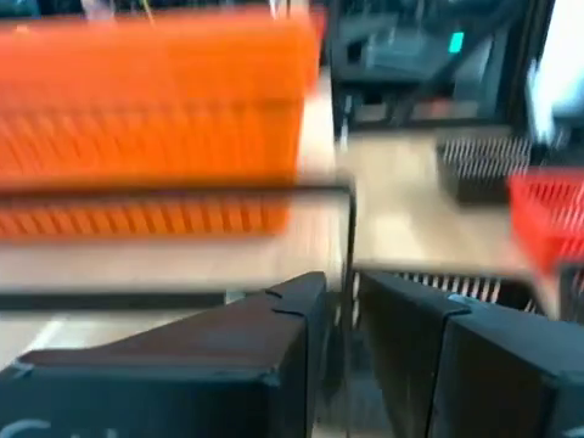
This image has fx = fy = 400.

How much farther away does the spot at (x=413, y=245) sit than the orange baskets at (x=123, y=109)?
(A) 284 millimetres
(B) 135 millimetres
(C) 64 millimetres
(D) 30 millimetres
(A)
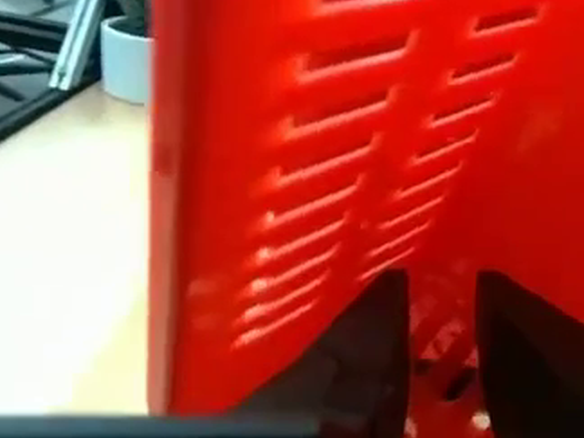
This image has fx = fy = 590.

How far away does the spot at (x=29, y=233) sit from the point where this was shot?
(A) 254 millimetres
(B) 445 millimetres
(B)
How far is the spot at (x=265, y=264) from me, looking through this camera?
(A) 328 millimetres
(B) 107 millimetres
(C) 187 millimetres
(B)
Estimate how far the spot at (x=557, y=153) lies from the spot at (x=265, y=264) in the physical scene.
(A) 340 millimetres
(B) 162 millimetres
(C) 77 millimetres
(C)
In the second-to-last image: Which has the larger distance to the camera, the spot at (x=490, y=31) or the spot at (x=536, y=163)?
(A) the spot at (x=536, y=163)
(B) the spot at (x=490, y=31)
(B)
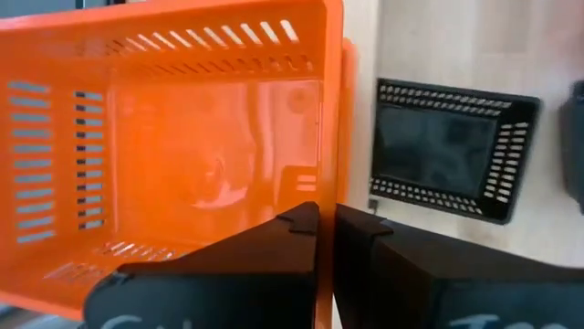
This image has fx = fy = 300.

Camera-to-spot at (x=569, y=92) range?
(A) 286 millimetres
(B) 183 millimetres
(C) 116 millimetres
(A)
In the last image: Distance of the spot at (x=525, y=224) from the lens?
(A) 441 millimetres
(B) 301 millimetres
(B)
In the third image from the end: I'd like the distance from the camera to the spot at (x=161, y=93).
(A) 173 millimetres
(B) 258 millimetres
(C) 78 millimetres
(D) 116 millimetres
(D)
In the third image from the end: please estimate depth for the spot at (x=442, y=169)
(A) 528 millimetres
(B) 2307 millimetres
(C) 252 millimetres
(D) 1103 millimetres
(A)
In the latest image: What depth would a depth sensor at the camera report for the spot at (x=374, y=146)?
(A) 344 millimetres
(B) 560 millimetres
(A)
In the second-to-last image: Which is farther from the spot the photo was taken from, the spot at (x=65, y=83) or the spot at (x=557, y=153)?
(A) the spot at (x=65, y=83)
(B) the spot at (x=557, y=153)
(A)
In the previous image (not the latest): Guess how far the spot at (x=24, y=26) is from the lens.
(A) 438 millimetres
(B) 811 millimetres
(B)
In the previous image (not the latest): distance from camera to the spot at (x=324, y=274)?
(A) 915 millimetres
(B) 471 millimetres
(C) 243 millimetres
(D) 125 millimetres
(D)
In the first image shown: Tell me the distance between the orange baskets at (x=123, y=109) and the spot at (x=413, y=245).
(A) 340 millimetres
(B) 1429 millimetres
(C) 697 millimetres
(A)
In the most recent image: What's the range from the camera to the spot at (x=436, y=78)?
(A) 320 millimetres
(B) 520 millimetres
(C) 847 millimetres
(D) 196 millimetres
(A)
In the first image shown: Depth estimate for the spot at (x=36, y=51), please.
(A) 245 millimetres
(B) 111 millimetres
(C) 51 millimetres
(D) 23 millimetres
(B)
